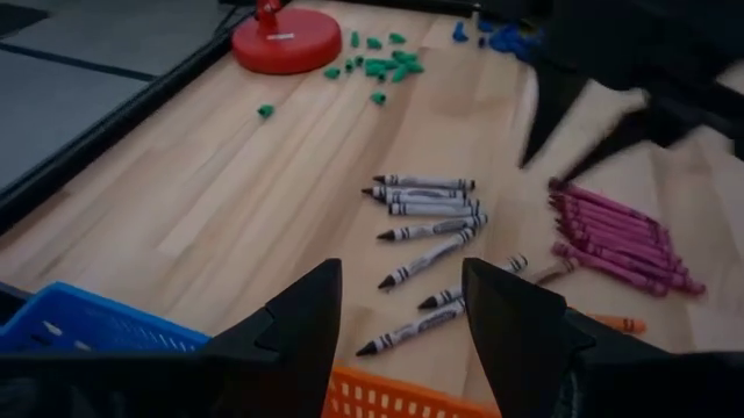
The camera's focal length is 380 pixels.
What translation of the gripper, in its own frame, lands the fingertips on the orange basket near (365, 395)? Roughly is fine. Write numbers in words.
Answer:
Left: one centimetre / down: ten centimetres / forward: five centimetres.
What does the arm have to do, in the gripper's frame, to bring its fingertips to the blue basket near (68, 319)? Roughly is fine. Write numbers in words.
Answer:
Left: nineteen centimetres / down: eight centimetres / forward: nine centimetres.
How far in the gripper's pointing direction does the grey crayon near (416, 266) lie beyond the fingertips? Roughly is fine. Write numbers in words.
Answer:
Sixteen centimetres.
